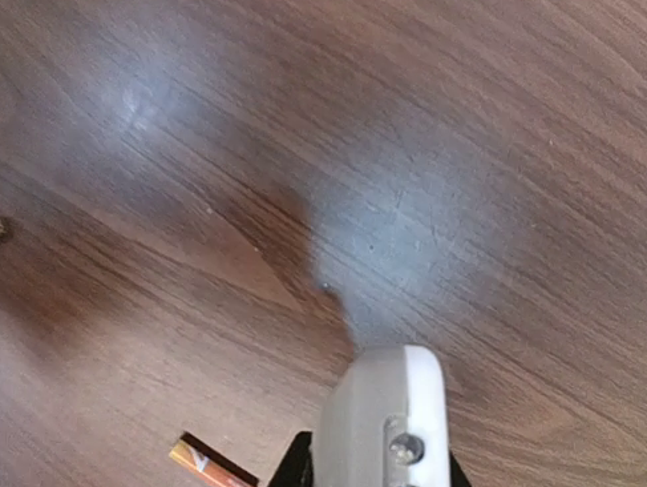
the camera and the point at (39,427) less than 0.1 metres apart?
No.
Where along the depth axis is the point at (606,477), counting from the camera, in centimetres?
Approximately 19.0 centimetres.
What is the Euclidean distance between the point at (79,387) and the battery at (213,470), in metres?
I get 0.076 metres.
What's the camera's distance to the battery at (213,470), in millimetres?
Estimated at 193 millimetres.
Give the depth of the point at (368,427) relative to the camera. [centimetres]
Roughly 6.4 centimetres from the viewpoint.
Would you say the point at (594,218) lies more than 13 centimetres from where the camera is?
Yes.
